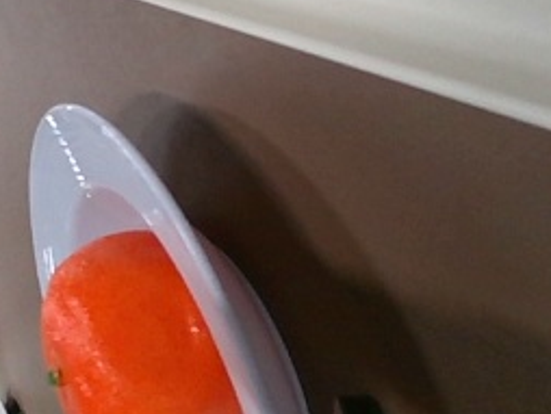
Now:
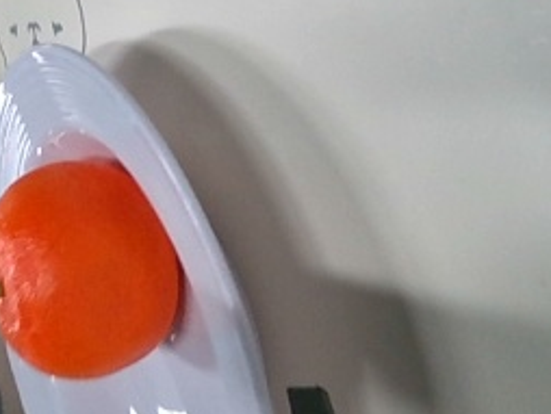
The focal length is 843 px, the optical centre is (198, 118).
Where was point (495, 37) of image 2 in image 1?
out of view
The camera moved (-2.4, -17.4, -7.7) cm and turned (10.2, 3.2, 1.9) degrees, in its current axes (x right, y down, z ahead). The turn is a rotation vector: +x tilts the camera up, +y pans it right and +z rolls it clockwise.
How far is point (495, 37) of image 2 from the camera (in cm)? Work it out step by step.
In image 1: out of view, so can't triangulate
Estimated depth ≈ 16.2 cm
